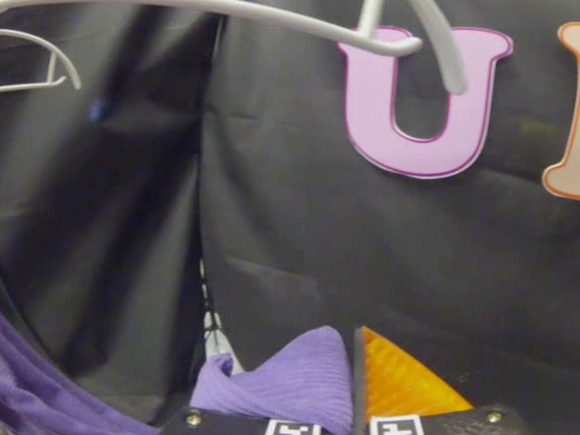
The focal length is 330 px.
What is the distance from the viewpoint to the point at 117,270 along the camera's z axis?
680 mm

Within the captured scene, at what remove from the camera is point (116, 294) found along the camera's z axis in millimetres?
693

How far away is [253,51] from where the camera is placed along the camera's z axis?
24.06 inches

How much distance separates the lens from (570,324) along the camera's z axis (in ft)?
1.106

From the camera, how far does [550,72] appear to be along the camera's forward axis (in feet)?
0.897

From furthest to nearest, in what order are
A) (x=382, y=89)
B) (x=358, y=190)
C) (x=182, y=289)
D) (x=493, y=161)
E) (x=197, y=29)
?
(x=182, y=289), (x=197, y=29), (x=358, y=190), (x=382, y=89), (x=493, y=161)

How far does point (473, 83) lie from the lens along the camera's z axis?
0.356 meters

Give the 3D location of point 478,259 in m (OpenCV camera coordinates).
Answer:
(0.288, 0.079, 0.424)

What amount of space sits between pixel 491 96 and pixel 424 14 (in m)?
0.338

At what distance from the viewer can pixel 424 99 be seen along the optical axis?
42.2 centimetres

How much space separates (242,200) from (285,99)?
268 mm

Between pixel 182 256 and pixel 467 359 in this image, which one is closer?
pixel 467 359

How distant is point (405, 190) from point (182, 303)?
0.659m

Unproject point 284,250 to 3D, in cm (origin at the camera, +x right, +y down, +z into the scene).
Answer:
(-1.3, 8.1, 67.3)

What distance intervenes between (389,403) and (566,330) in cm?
52.3

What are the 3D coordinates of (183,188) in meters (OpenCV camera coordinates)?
(-0.266, -0.078, 0.748)

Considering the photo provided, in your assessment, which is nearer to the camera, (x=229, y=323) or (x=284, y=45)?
(x=284, y=45)

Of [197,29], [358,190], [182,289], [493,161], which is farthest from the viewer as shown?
[182,289]

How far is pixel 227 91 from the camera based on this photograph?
2.204 ft

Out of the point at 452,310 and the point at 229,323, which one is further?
the point at 229,323

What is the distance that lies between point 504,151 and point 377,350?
393mm

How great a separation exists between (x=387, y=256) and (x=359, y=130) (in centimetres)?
25.5

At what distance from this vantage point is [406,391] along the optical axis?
0.079 meters
